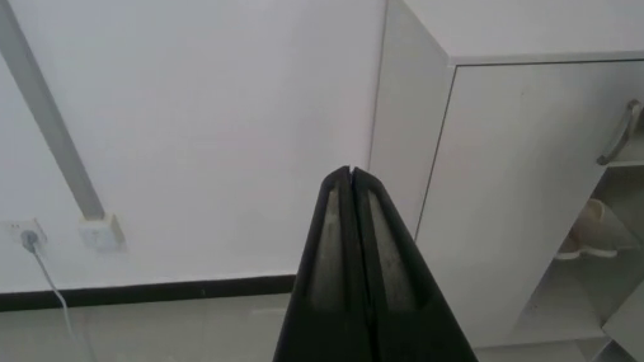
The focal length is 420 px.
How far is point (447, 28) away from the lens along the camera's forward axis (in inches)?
18.01

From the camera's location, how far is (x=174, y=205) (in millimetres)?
852

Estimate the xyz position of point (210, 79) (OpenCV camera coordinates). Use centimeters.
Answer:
(-18.4, -16.6, 69.0)

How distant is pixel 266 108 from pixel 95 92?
0.278 metres

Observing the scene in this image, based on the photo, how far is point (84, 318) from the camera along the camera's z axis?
3.288 ft

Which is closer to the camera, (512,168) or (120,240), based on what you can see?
(512,168)

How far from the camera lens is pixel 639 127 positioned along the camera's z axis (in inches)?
27.69

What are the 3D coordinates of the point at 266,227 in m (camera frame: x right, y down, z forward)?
(-0.124, 0.105, 0.922)

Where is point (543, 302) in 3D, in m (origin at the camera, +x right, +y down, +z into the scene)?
(0.492, 0.272, 0.915)

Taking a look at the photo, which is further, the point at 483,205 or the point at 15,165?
the point at 15,165

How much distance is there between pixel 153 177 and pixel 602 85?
2.373ft

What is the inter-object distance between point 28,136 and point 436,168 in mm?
691

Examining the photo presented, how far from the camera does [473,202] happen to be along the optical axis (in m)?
0.525

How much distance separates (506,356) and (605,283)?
0.262 m

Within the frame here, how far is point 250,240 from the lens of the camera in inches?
37.07

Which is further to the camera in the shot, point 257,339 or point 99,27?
point 257,339

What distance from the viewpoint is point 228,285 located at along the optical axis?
1021 mm

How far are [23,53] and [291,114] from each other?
1.376 ft

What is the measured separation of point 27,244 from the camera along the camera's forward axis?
868 millimetres

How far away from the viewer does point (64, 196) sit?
808mm

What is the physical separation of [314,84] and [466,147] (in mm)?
327
